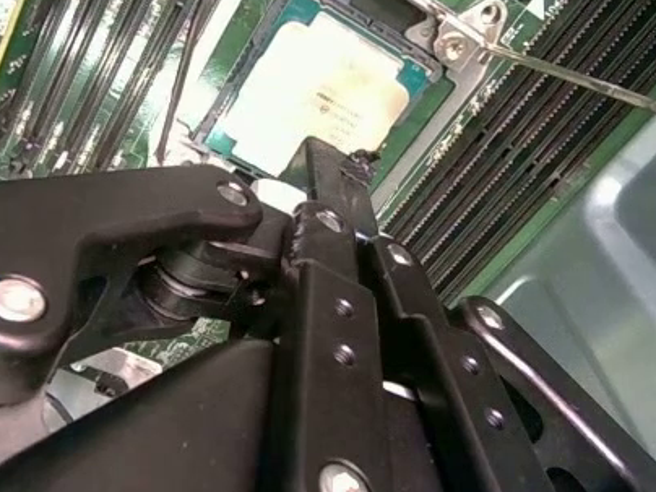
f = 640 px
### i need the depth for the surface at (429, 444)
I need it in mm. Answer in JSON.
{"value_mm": 88}

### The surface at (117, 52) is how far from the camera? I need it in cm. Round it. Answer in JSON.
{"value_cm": 17}

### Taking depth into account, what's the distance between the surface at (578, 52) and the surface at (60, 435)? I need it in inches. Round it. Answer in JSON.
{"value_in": 7}

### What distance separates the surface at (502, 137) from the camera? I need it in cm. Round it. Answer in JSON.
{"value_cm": 20}

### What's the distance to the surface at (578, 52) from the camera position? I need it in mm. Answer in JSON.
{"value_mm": 184}

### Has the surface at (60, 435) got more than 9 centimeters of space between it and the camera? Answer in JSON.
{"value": false}

